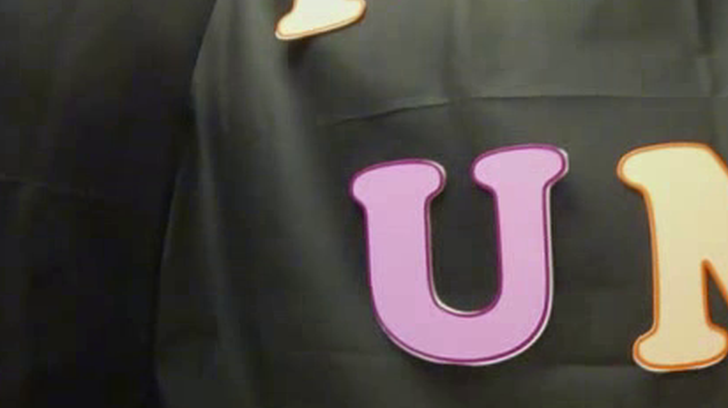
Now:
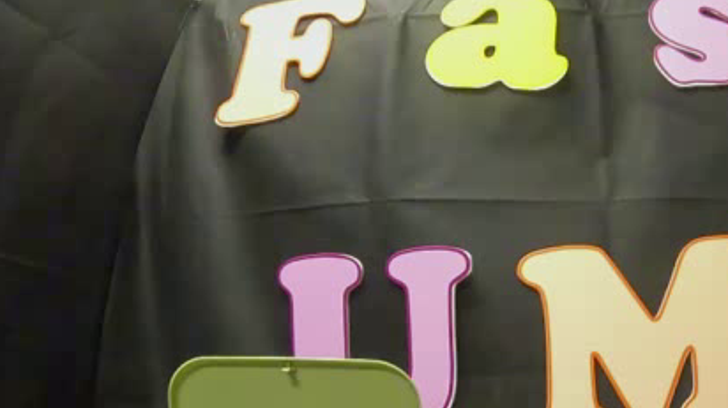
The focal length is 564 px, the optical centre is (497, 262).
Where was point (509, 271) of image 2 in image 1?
[609, 171]
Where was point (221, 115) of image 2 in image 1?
[282, 28]
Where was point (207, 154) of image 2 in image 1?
[269, 70]
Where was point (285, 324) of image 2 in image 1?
[360, 239]
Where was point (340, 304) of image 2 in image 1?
[420, 214]
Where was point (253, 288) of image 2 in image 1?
[324, 204]
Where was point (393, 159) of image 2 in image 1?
[473, 59]
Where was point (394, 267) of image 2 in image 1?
[481, 170]
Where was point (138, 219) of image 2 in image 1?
[198, 143]
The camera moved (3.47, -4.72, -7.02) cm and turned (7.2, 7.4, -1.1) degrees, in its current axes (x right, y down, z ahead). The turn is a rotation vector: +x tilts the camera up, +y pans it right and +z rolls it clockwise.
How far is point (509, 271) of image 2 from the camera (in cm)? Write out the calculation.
Same point in image 1: (609, 171)
Lens distortion: too large to triangulate
Estimated depth ≈ 75.9 cm
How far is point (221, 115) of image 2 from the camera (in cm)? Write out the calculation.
Same point in image 1: (282, 28)
Lens distortion: too large to triangulate
Estimated depth ≈ 86.2 cm
